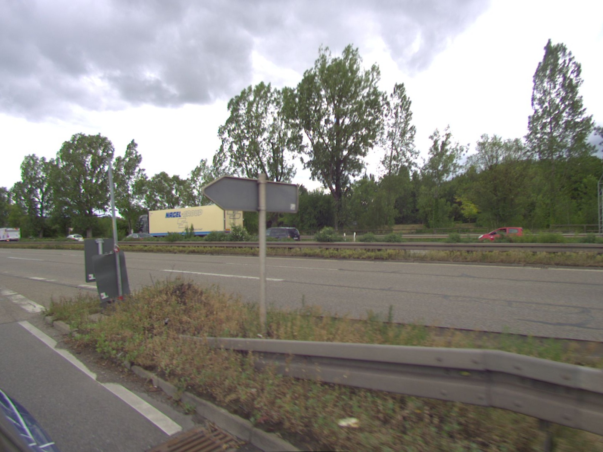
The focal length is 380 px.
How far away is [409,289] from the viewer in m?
8.85

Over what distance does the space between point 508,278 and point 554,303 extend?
11.8 ft

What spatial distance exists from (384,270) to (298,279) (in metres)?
3.77

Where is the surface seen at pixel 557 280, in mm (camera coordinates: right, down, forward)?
(6805, 1402, 9760)

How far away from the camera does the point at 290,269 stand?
48.5 ft

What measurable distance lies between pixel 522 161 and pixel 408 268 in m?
29.9

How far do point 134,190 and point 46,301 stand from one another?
7300 centimetres

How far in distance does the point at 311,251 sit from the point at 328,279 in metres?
8.65

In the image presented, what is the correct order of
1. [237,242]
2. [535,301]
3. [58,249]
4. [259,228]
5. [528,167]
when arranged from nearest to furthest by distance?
[259,228] < [535,301] < [237,242] < [528,167] < [58,249]

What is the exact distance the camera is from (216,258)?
879 inches

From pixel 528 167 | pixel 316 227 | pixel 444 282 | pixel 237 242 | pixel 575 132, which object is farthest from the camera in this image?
pixel 316 227

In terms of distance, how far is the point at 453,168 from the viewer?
4130cm

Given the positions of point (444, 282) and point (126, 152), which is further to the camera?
point (126, 152)

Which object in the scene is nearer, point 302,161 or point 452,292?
point 452,292

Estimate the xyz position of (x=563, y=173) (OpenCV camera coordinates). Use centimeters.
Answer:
(2443, -479, 3425)

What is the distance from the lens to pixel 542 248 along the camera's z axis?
13.1 metres

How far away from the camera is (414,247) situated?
16.1 meters

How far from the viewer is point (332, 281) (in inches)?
418

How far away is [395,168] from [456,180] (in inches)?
272

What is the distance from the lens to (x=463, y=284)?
9.47 metres

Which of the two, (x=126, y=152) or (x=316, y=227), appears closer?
(x=316, y=227)

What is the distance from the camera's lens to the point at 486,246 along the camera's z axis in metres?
14.2

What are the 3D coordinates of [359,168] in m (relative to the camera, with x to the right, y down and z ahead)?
(6.89, -6.66, 44.43)
